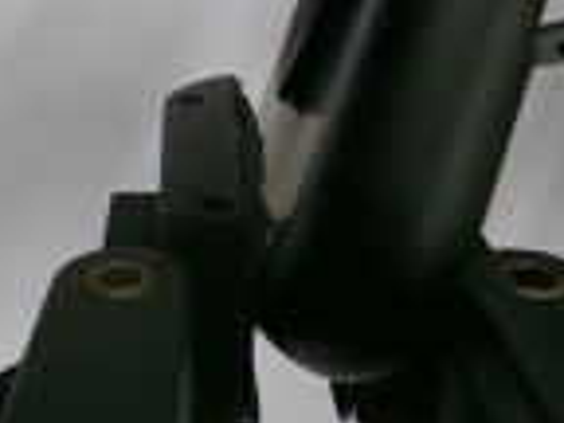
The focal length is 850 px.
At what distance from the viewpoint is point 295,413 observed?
0.894ft

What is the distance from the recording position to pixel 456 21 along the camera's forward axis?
0.076 meters

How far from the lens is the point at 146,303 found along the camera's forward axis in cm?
7.4

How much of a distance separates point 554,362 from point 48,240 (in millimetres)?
200

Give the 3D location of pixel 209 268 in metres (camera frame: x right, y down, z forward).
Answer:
(-0.007, 0.006, 0.086)

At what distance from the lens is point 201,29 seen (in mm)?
285

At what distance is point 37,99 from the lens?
253 millimetres

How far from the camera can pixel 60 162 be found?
25.3 centimetres

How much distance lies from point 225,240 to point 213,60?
0.206 metres

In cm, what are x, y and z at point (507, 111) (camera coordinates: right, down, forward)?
(2.0, -0.9, 7.8)

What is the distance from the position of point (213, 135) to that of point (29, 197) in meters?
0.155

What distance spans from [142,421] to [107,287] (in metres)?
0.019

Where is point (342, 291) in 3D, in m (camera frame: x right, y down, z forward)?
(0.005, 0.007, 0.078)

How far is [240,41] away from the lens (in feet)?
0.953

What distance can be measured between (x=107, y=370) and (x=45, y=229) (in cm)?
19.0

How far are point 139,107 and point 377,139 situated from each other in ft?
0.660

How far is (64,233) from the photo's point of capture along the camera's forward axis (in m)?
0.249

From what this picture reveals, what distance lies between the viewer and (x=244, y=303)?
0.280 feet
